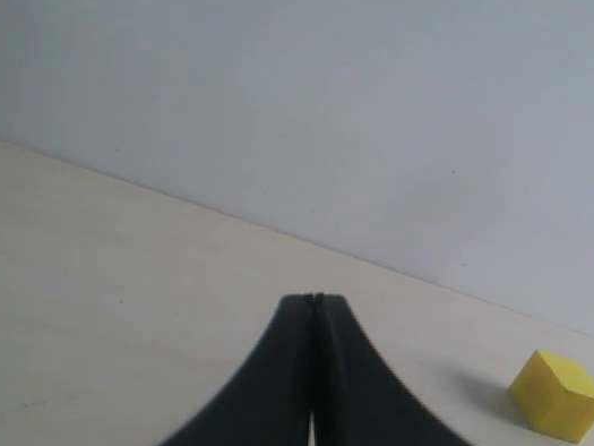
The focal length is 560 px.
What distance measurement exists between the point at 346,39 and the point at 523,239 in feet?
1.263

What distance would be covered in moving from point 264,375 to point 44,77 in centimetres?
62.1

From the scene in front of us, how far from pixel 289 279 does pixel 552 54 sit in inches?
16.35

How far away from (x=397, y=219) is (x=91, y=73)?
41.8cm

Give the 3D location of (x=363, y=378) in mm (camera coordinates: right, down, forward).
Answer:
(10, 23, 84)

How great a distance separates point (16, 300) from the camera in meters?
0.432

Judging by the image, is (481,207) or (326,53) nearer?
(326,53)

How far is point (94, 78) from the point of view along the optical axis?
2.031 feet

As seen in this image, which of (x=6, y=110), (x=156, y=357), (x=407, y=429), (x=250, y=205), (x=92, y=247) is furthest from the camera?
(x=250, y=205)

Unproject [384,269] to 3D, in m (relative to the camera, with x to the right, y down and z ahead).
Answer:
(0.117, 0.063, 0.752)

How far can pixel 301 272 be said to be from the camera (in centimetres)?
65.3

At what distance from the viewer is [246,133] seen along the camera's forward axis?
2.193 feet

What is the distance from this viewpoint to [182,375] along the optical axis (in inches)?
16.97

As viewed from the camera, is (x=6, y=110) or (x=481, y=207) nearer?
(x=6, y=110)

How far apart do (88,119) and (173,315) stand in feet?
0.921

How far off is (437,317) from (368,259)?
12.7 cm

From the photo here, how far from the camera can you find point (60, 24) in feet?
1.932

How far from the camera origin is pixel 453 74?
2.162 ft

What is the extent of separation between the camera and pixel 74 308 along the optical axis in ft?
1.470

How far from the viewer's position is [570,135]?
71.2cm

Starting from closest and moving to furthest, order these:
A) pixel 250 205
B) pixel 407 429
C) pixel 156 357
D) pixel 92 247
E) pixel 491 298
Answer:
pixel 407 429
pixel 156 357
pixel 92 247
pixel 250 205
pixel 491 298

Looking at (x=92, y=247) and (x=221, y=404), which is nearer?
(x=221, y=404)

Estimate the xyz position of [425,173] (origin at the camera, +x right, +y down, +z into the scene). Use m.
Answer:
(0.169, -0.064, 0.721)
